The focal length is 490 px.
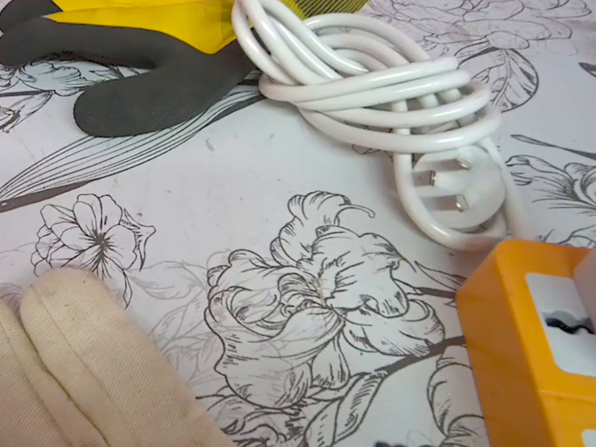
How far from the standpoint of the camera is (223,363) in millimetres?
190

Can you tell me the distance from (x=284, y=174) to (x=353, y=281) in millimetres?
60

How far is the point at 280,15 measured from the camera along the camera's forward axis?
243 millimetres

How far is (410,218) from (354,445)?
10.2 centimetres

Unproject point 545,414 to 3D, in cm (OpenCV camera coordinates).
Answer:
(6.7, 5.2, 17.9)

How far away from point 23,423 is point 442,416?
143mm

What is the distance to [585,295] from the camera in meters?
0.202

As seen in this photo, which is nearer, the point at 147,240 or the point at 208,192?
the point at 147,240

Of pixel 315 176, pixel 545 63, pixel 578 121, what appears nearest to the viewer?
pixel 315 176

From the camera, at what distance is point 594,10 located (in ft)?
1.284

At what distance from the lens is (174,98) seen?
0.245 metres

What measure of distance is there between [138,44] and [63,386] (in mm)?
169

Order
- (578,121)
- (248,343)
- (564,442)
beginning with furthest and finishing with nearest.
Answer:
(578,121) → (248,343) → (564,442)

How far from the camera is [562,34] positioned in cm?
36.8

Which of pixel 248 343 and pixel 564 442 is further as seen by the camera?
pixel 248 343

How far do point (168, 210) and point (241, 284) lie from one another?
0.156 ft

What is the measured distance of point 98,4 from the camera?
262mm

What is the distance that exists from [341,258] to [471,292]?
0.156 feet

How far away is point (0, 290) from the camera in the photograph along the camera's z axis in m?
0.181

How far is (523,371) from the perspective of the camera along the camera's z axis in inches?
7.44

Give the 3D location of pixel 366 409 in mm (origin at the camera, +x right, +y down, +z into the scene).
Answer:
(20, 61, 194)

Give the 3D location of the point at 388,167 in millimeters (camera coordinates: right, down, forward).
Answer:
(40, -27, 269)

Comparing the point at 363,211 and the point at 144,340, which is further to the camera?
the point at 363,211
